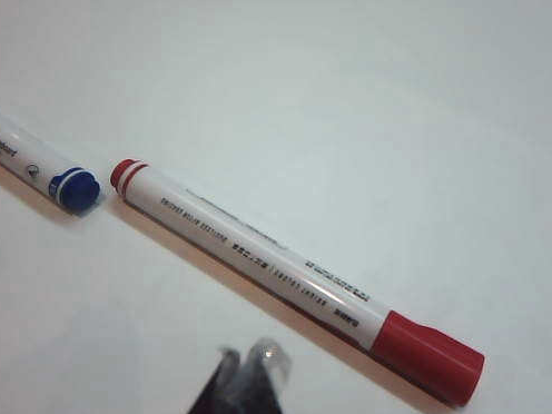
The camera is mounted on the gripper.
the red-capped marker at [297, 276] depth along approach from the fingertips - 6.1 cm
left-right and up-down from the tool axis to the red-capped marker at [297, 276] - right: 0.9 cm and down: 4.0 cm
